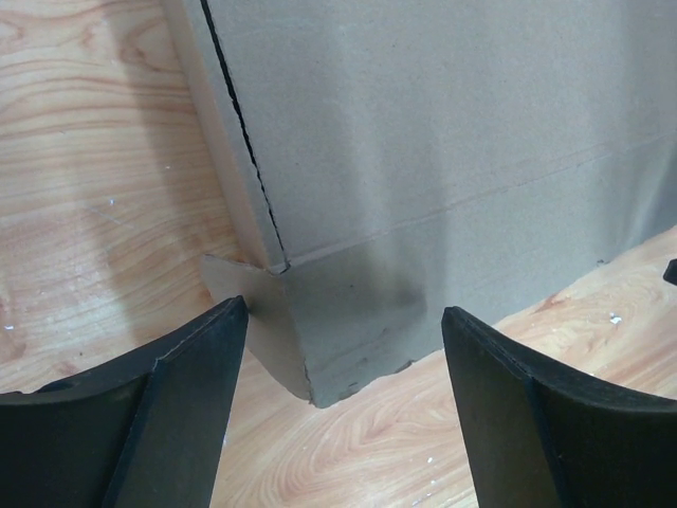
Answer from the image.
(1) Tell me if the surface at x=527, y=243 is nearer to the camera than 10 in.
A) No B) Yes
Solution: B)
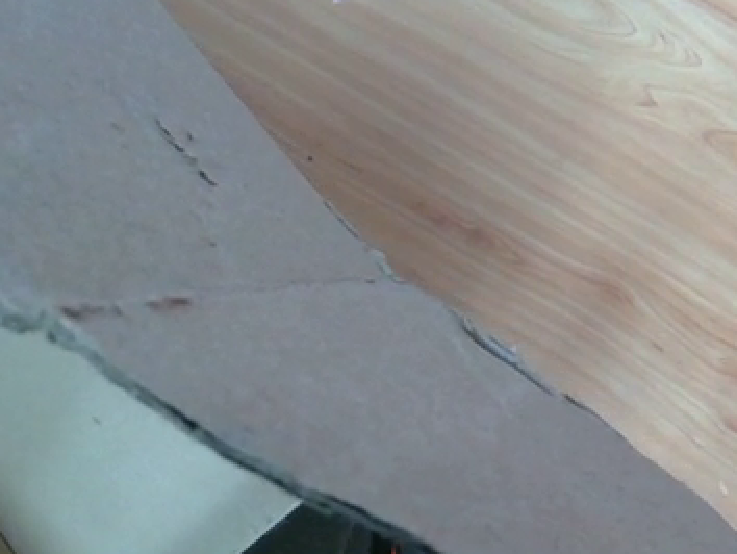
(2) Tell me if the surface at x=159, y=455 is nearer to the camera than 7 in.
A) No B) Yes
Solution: A)
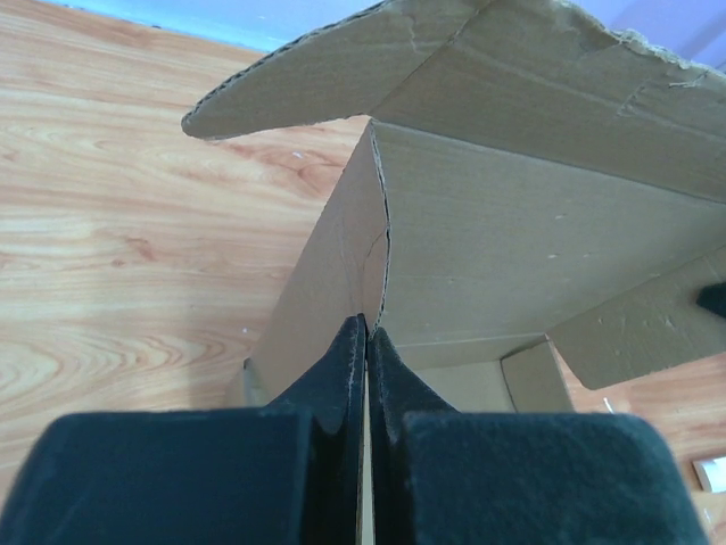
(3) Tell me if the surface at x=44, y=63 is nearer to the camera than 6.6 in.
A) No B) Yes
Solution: A)
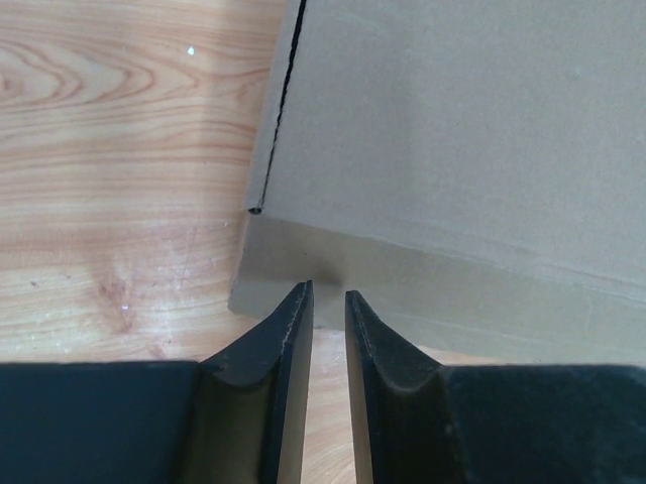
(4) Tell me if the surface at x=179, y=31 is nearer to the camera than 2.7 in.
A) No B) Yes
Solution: A)
